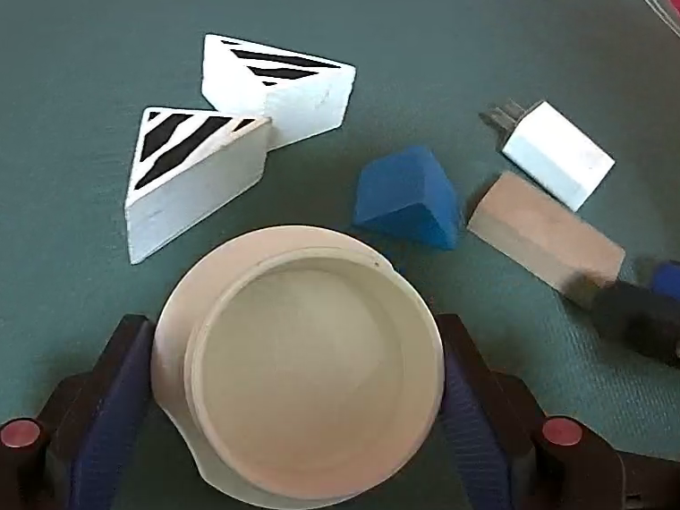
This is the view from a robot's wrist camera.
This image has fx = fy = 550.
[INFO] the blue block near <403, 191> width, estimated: 4 cm
